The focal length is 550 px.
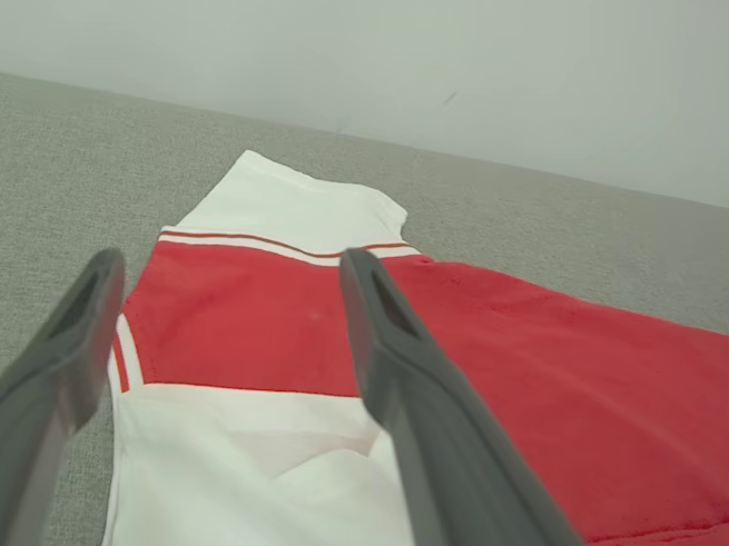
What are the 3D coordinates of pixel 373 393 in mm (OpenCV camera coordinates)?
(1, 18, 88)

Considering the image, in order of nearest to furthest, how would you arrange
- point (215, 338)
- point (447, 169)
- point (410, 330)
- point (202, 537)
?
point (410, 330) → point (202, 537) → point (215, 338) → point (447, 169)

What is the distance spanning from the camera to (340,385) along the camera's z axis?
0.254 meters

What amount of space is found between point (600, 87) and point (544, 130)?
7.8cm

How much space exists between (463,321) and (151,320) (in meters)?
0.171

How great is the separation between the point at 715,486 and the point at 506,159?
1.679 feet

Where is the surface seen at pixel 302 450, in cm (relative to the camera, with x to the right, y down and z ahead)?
(-2.5, 7.0, 22.3)

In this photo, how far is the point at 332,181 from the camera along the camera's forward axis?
38.1cm

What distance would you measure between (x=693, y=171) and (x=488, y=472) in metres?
0.911

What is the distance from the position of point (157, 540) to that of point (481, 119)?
2.073 feet

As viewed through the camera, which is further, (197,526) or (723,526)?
(723,526)

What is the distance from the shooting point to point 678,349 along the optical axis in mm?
391

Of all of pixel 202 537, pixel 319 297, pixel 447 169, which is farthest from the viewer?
pixel 447 169

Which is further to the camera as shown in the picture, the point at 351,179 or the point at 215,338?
the point at 351,179

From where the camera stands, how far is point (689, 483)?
1.012 ft

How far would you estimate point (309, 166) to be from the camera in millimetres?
406

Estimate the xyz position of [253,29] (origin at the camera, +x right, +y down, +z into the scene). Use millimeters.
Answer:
(-113, -258, 544)

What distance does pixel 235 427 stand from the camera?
218 mm

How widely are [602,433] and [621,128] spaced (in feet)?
1.874

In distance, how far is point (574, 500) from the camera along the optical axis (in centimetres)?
27.2

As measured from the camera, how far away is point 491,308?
344mm

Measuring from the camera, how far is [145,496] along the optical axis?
0.614ft
